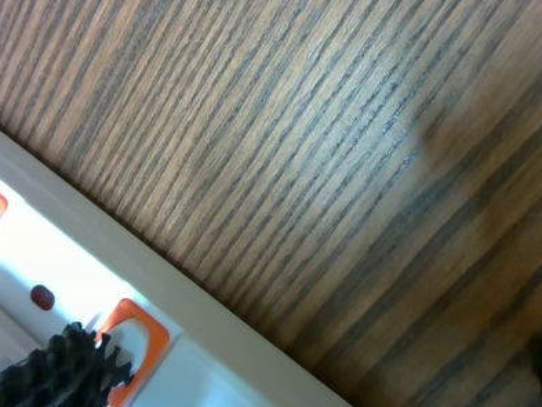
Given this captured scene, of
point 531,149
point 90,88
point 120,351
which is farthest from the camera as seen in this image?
point 90,88

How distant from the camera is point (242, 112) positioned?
4.52 inches

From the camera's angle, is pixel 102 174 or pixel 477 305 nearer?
pixel 477 305

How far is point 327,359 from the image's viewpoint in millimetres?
115

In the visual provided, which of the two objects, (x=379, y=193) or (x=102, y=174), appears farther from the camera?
(x=102, y=174)

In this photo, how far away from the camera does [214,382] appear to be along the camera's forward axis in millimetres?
105

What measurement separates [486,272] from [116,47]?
11.2cm

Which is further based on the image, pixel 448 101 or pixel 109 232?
pixel 109 232

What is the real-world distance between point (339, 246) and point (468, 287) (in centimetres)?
3.2

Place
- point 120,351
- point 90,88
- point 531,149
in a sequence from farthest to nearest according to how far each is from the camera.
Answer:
point 90,88 > point 120,351 > point 531,149

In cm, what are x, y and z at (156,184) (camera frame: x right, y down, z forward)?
(-3.1, -0.5, 12.9)

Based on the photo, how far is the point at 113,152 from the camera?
13.3cm

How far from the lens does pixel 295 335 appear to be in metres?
0.118

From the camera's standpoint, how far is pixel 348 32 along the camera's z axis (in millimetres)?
101

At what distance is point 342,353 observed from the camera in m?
0.113

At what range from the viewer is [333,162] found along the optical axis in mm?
107

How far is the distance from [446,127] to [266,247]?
0.176 ft

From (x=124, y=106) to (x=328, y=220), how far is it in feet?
0.214

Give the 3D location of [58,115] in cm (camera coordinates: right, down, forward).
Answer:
(-6.1, -2.6, 13.9)

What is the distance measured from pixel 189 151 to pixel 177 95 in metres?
0.015

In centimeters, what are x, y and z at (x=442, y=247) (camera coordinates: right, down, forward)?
(3.9, 1.0, 9.9)

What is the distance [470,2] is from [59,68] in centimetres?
11.3

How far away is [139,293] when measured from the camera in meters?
0.113
